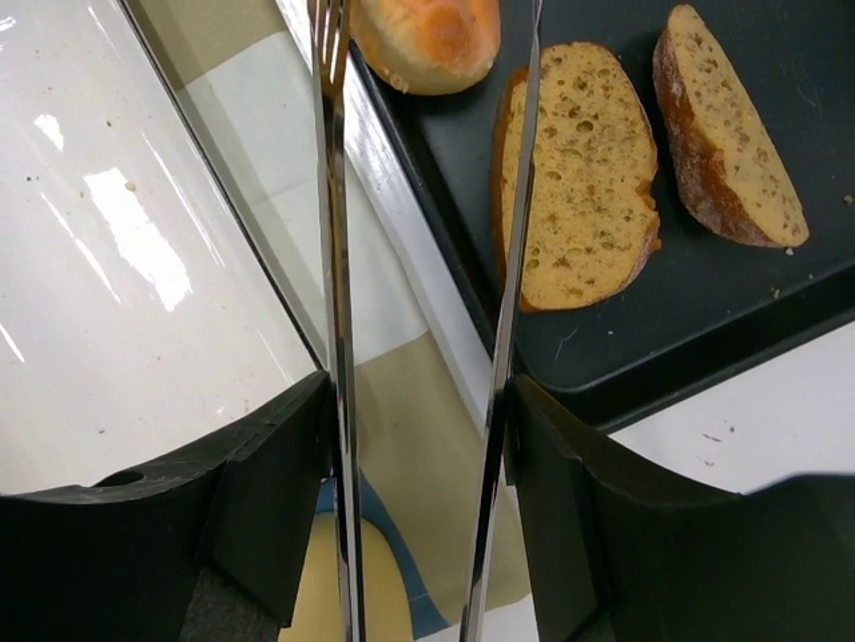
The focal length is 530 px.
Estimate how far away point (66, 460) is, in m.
0.235
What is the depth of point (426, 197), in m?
0.227
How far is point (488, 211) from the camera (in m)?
0.237
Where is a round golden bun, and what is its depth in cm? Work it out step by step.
Pixel: (432, 47)
Opposite edges: (360, 47), (497, 47)
Size in the image = 497 − 360 = 137 px
Actual size ≈ 5.1 cm
Distance = focal length × actual size / size in the image = 530 × 5.1 / 137 = 19.7 cm
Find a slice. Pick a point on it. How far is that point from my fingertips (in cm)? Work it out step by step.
Where the fingertips would meet: at (418, 384), depth ≈ 14.9 cm
Slice: at (735, 183), depth ≈ 19.6 cm
Forward = object depth − fingertip depth = 19.6 − 14.9 = 4.7 cm
Right of the fingertips ≈ 11.8 cm
Down from the fingertips ≈ -6.9 cm
Total distance = √(forward² + right² + down²) = √(4.7² + 11.8² + (-6.9)²) = 14.5 cm
